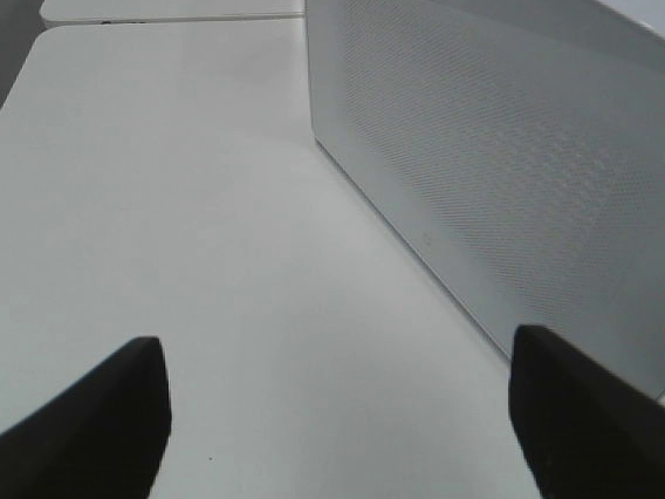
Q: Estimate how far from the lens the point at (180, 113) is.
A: ~57.9 centimetres
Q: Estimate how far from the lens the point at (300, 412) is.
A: ~37.7 centimetres
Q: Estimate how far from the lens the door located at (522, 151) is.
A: ~27.9 centimetres
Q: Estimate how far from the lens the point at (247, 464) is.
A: ~35.8 centimetres
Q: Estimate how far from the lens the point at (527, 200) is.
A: ~29.2 centimetres
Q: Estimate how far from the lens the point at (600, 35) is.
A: ~21.4 centimetres
